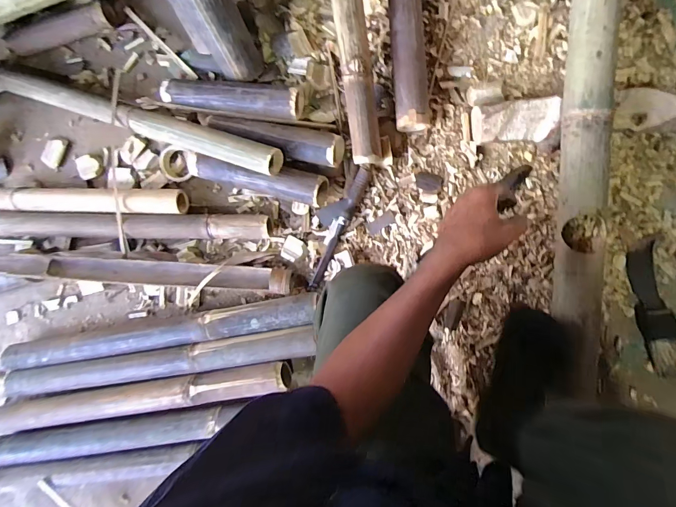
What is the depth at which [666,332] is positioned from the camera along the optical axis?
1.867 feet

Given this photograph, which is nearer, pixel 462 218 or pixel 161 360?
pixel 462 218

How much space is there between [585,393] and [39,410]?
99.5cm

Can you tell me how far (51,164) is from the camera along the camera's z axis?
2.582ft

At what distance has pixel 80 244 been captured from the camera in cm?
78.0

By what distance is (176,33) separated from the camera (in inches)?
29.24

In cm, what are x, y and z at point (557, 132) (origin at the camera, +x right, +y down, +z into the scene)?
(36.9, -20.3, 57.8)

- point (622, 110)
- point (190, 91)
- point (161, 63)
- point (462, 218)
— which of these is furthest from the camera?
point (161, 63)

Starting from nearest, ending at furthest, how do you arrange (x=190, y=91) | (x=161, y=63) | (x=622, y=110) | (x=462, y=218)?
(x=462, y=218) → (x=622, y=110) → (x=190, y=91) → (x=161, y=63)

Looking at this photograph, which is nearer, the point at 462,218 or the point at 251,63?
the point at 462,218

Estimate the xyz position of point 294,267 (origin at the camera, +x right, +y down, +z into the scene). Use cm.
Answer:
(-8.2, 2.7, 70.7)

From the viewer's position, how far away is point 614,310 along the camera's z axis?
0.61m

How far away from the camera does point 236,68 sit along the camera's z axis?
0.66 m

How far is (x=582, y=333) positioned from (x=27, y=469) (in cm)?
104.6

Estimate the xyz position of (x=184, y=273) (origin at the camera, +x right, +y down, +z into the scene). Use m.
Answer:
(-0.293, 0.037, 0.720)

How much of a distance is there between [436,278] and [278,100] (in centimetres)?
46.7

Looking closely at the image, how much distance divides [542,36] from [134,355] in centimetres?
96.8

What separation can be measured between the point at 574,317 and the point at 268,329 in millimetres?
511

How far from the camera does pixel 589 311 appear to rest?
0.54 m

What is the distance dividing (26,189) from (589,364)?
108.6 centimetres

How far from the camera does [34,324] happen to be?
0.82 m

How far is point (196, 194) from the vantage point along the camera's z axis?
0.75 metres

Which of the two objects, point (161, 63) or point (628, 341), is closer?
point (628, 341)
